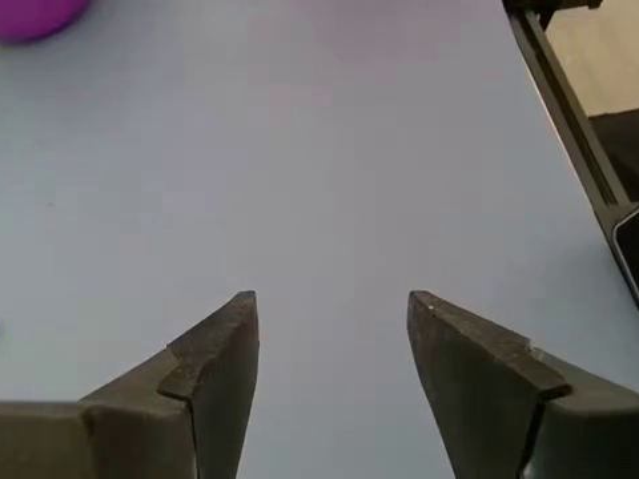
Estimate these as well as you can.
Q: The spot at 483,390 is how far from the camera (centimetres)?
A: 7.2
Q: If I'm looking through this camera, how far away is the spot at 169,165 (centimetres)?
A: 27.3
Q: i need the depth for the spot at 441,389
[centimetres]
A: 8.8
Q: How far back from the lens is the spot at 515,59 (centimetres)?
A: 28.6
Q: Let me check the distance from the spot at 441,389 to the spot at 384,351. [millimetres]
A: 124
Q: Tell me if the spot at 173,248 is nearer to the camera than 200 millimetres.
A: no
